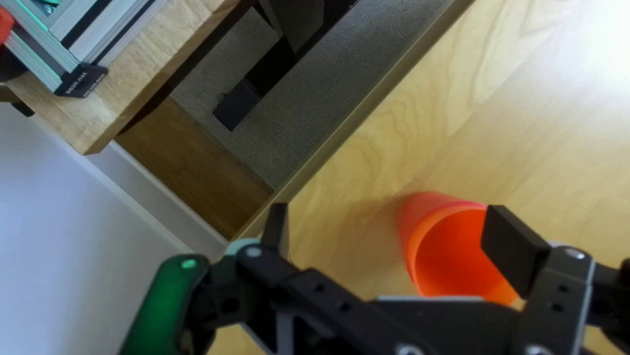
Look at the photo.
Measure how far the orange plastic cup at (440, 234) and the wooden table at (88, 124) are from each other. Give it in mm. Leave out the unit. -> 353
